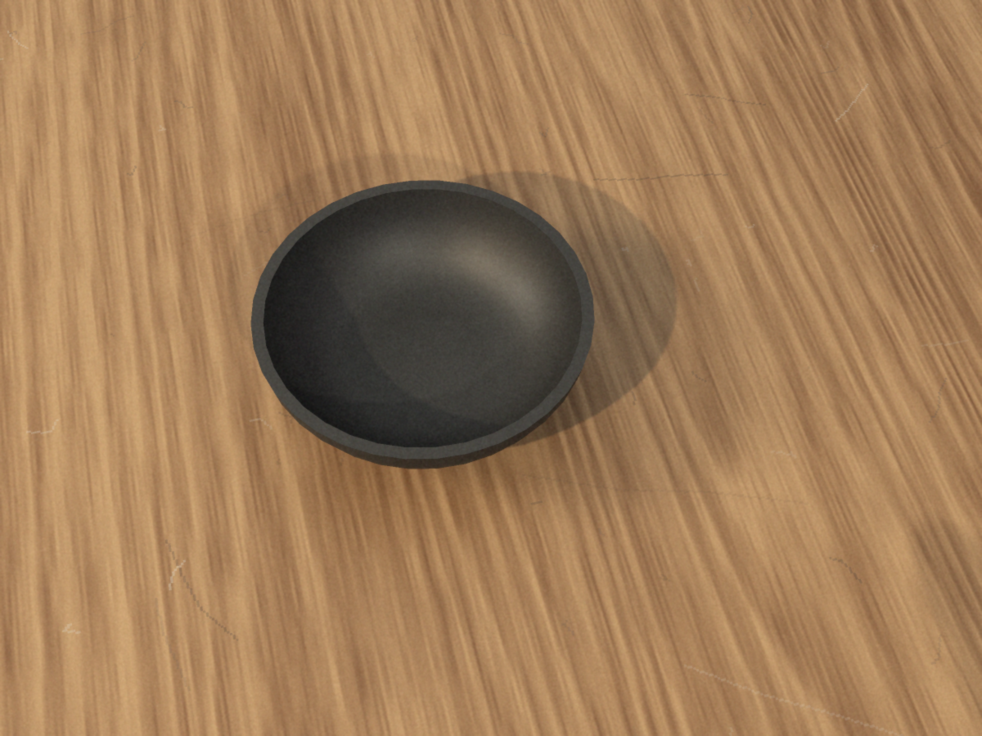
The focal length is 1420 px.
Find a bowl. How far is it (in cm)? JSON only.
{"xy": [422, 323], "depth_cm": 36.5}
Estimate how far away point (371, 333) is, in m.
0.364
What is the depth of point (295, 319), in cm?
35.5
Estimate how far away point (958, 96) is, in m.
0.416
